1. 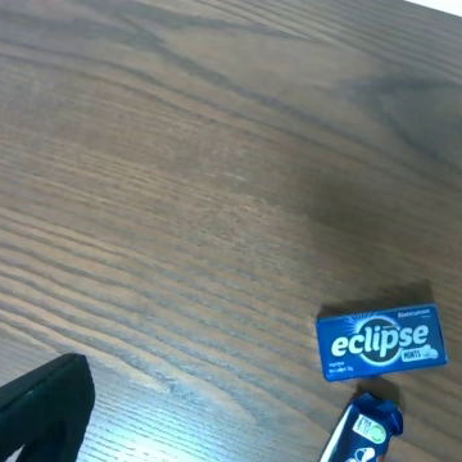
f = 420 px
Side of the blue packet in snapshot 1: right.
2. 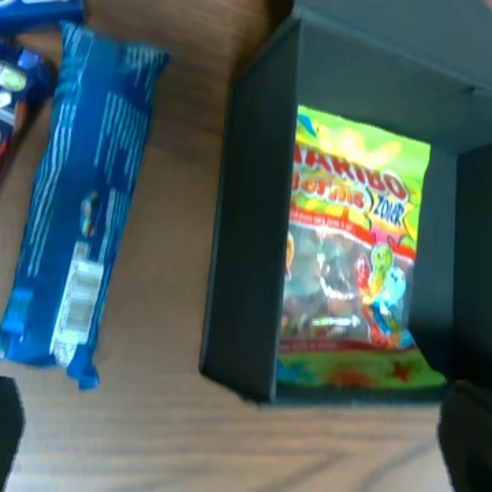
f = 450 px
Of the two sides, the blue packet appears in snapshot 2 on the left.
